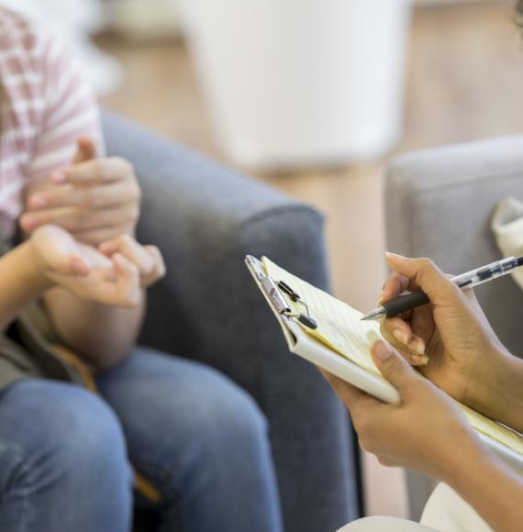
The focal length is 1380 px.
Measured from the camera, the clipboard clip at x=283, y=304 is 107.5 cm away.
In this photo, of point x=490, y=147 and the black pen grip at x=406, y=303, the one closer to the camera is the black pen grip at x=406, y=303.
Point x=418, y=387 sits 107.3 cm from the camera.
Depth comparison of point x=34, y=78 and point x=432, y=363: the farther is point x=34, y=78.
The distance of the black pen grip at x=406, y=303 from the clipboard clip at x=283, y=304 is about 12.9 cm.
